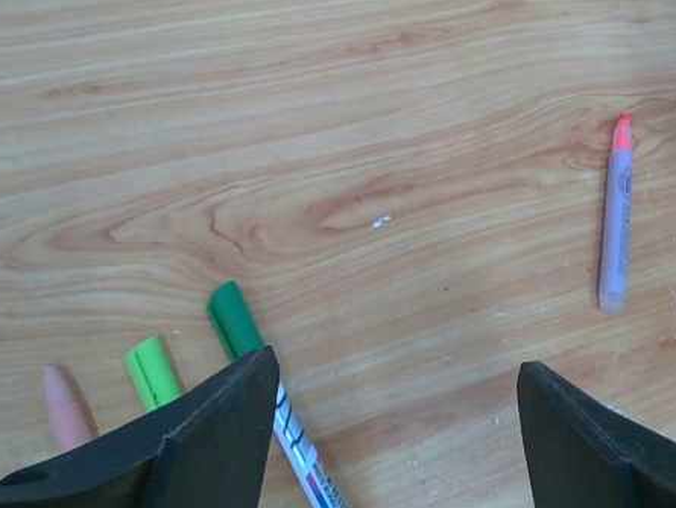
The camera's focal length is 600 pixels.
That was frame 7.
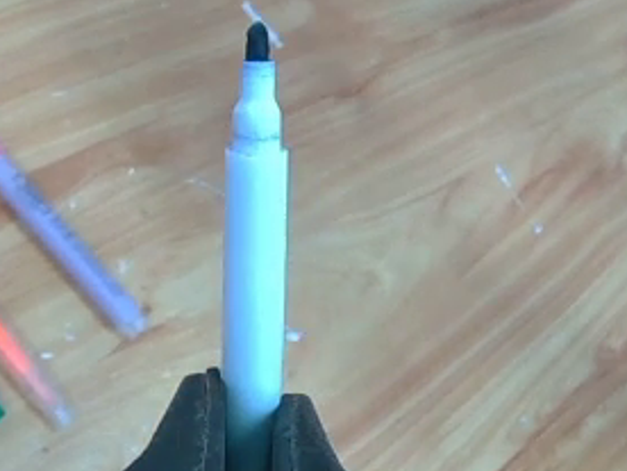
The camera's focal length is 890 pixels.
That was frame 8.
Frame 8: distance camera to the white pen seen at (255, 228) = 12.5 cm.
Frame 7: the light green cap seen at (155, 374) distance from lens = 21.9 cm.
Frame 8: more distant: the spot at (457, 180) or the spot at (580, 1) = The spot at (580, 1).
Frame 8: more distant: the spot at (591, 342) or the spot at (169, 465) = The spot at (591, 342).
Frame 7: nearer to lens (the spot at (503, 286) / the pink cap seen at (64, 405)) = The pink cap seen at (64, 405).
